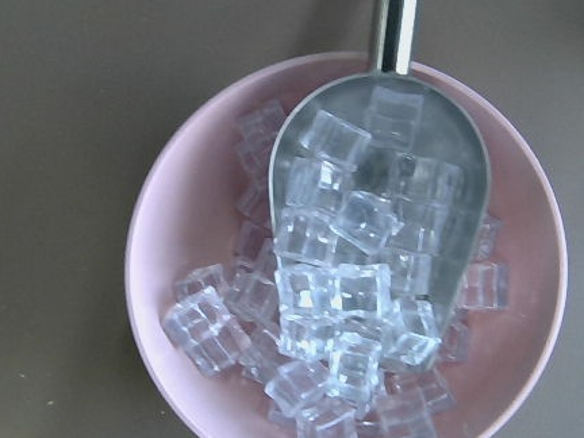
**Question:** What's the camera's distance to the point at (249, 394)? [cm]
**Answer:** About 33.4 centimeters

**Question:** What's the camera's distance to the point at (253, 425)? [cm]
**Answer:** About 31.3 centimeters

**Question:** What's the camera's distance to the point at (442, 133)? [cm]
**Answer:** About 28.8 centimeters

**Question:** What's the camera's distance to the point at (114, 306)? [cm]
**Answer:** About 37.8 centimeters

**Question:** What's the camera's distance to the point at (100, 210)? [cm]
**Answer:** About 38.2 centimeters

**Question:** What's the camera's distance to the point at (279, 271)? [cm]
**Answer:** About 29.6 centimeters

